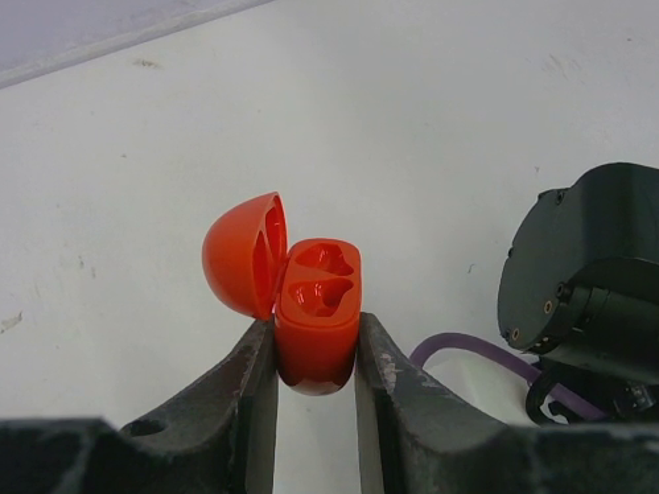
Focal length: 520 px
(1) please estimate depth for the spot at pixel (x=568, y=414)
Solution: 243 millimeters.
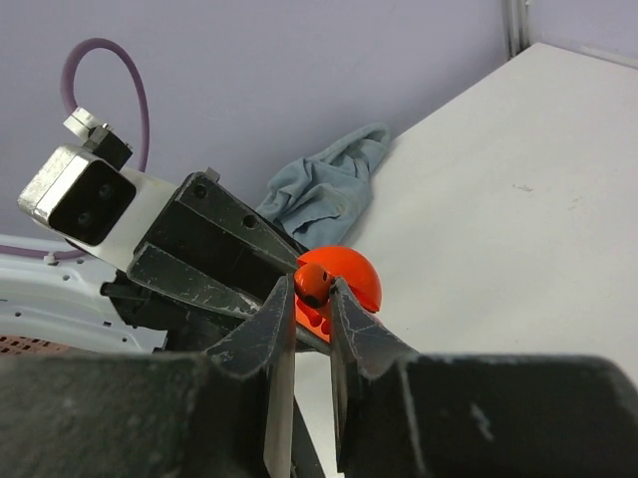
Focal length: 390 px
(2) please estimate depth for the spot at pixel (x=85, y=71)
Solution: 539 millimeters.
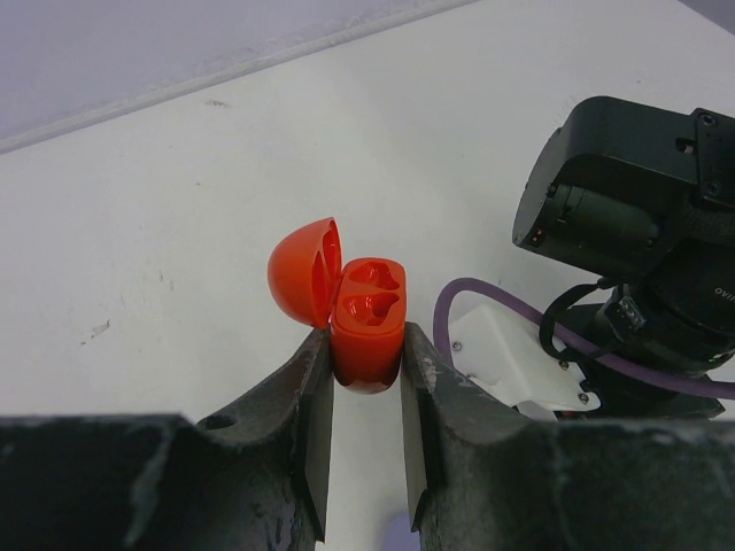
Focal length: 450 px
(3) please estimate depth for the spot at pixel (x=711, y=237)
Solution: 163 millimeters.
